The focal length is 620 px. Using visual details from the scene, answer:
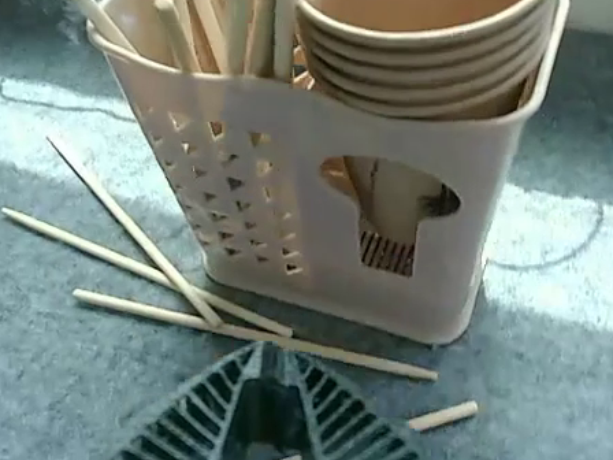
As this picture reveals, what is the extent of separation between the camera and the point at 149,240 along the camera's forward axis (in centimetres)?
35.0

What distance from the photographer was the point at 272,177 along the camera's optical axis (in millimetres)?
230

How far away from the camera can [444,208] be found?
0.709ft

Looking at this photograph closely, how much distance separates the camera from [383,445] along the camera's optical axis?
0.319 ft

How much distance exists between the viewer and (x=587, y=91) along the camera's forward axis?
39.0 centimetres

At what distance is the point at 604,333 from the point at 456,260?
0.11 meters

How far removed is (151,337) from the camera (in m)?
0.32

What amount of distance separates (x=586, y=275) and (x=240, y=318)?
0.18 meters

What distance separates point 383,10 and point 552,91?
0.706 feet

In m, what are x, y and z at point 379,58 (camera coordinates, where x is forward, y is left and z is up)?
(0.162, -0.019, 0.045)

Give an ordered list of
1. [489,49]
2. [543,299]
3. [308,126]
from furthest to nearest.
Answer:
[543,299], [308,126], [489,49]

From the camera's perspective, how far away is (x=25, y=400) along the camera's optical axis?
0.990ft

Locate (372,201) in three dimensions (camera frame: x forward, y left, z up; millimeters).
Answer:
(231, -25, 11)

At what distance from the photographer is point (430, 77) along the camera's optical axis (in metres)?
0.16

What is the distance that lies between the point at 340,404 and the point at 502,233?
245mm

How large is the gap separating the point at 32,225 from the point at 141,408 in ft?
0.45

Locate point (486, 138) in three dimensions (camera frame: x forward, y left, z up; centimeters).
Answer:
(17.7, -5.2, 2.6)

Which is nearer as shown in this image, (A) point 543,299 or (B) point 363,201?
(B) point 363,201

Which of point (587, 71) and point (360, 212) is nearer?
point (360, 212)

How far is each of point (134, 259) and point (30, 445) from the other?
106 mm

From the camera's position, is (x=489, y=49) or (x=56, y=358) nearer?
(x=489, y=49)

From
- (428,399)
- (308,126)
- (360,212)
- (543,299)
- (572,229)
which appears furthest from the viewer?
(572,229)

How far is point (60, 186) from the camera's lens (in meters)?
0.38
